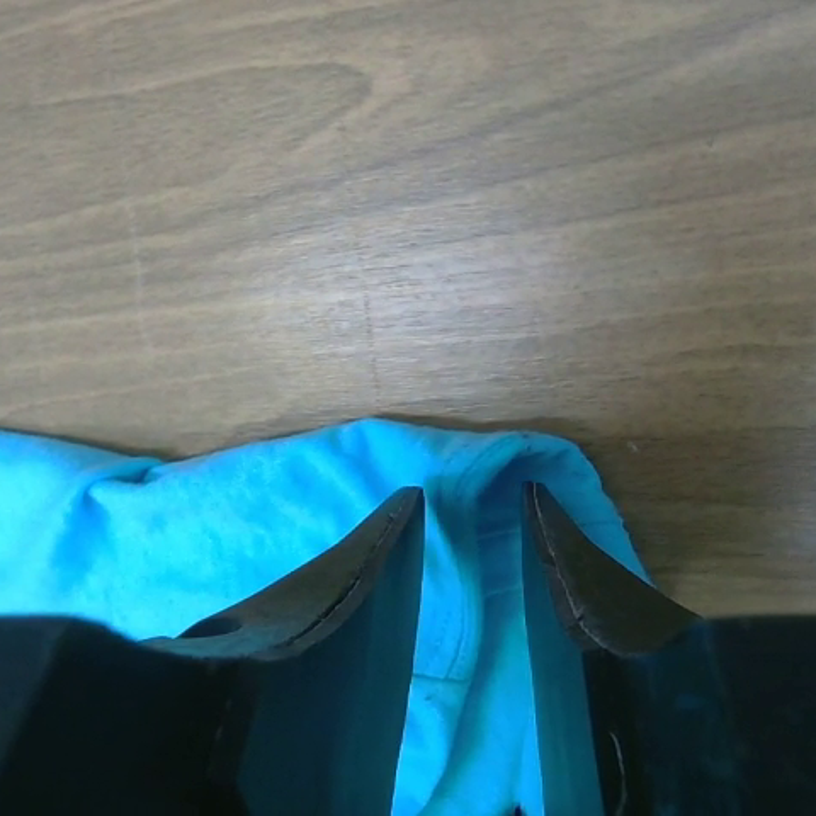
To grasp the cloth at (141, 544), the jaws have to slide left.
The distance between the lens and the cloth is nineteen centimetres.
